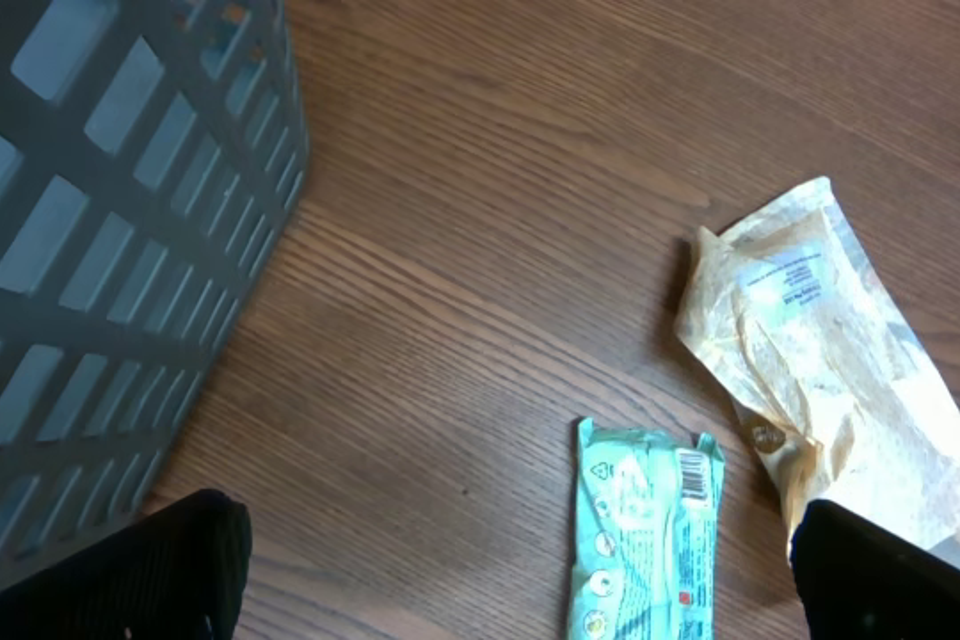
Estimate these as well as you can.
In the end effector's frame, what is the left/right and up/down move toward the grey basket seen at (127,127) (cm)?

left by 9.3 / up by 5.4

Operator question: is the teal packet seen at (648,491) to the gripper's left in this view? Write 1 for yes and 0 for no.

0

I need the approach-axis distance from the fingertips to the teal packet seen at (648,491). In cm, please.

15.6

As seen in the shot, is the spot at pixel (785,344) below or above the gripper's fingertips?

above

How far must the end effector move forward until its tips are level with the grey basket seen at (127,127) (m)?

0.074

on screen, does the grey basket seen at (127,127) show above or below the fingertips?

above

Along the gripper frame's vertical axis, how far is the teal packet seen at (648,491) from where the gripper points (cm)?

down by 13.5

